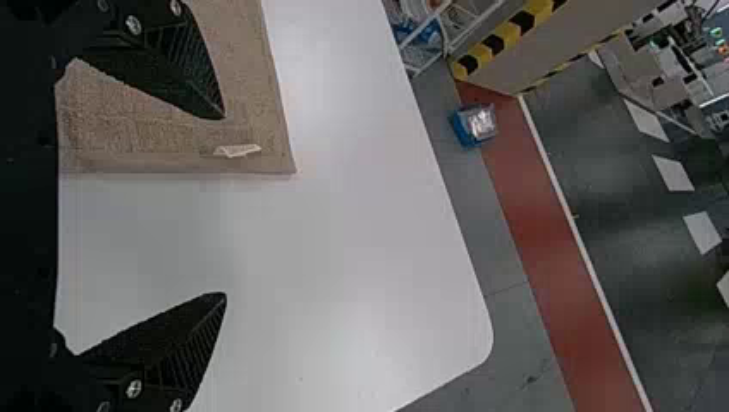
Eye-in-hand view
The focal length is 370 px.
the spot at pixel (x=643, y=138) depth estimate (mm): 5351
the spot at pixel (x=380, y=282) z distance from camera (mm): 344
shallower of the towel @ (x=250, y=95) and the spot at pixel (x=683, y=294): towel @ (x=250, y=95)
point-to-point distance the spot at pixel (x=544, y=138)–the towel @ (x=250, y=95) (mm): 3054
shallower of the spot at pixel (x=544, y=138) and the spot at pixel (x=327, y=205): spot at pixel (x=327, y=205)
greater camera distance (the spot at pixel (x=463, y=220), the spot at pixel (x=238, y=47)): spot at pixel (x=463, y=220)
